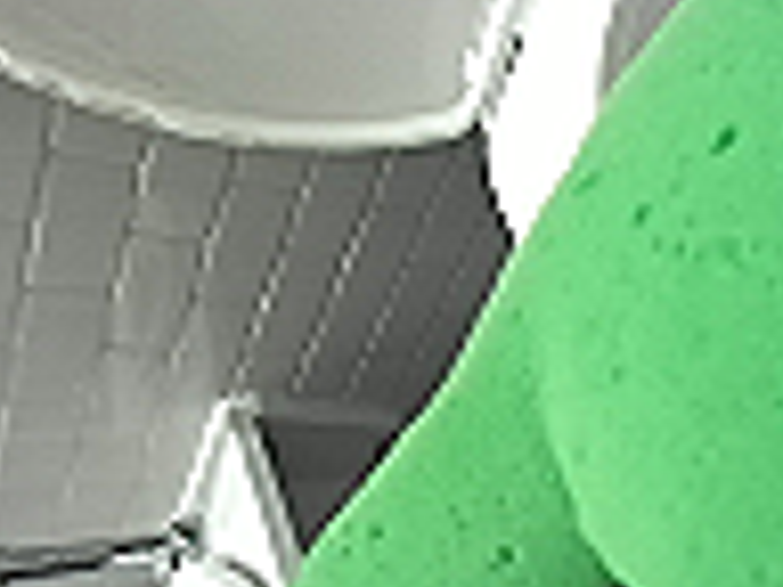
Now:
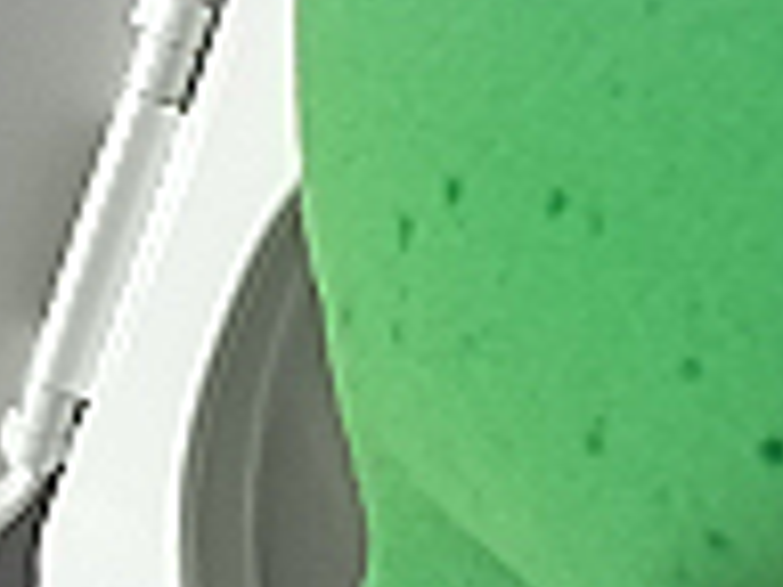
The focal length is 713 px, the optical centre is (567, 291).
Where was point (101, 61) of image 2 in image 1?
out of view
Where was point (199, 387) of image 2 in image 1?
[608, 10]
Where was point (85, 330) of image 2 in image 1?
out of view
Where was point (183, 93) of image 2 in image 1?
out of view
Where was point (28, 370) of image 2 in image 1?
[483, 21]
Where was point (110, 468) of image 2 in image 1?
[542, 75]
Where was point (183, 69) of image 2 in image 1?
out of view
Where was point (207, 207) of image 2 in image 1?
out of view
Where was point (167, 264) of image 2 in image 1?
out of view
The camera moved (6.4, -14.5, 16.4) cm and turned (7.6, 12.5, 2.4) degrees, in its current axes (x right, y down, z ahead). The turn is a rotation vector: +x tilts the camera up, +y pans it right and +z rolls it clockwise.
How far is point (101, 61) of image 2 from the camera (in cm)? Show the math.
Same point in image 1: out of view, so can't triangulate
Depth by eye ~ 27.8 cm
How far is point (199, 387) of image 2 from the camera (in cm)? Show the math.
Same point in image 1: (608, 10)
Lens distortion: small
With the camera's turn undone = (608, 10) rotated by (-7.6, -12.5, -2.4) degrees = (443, 114)
Shift in y = 114 - 387 = -273 px
Pixels from centre = 114 - 291 = -177 px
Depth = (focal length * move down - pixels from centre * move ahead) / shift = (713 * (-14.5) - (-177) * 16.4) / (-273) = (-10338.5 - (-2902.8)) / (-273) = -7435.7 / (-273) = 27.2 cm
